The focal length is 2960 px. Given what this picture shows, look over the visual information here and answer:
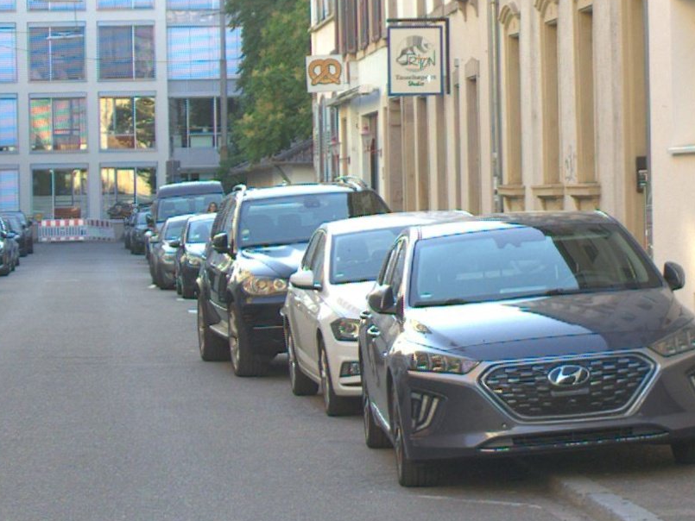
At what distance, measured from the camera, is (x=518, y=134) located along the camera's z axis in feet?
123

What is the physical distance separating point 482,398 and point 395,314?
2958mm

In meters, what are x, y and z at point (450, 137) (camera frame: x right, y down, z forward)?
(1.63, -1.93, 46.80)

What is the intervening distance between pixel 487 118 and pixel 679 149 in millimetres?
15739

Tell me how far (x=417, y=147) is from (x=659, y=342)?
37024 mm

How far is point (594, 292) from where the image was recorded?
16766 mm

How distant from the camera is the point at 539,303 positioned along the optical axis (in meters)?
16.4

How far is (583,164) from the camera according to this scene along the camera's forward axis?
33824mm

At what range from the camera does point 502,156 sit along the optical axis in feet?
130

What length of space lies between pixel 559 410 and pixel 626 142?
14.8 metres

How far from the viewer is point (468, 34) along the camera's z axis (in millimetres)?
42788

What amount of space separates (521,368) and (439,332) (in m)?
0.74

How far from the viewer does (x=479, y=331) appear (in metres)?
16.1

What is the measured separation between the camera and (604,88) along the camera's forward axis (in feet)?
104

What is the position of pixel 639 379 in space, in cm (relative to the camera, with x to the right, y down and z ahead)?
(154, 63, 1567)

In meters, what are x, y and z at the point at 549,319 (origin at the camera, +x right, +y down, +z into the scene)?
(1.08, 0.32, 15.88)

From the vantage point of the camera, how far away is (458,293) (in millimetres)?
16873
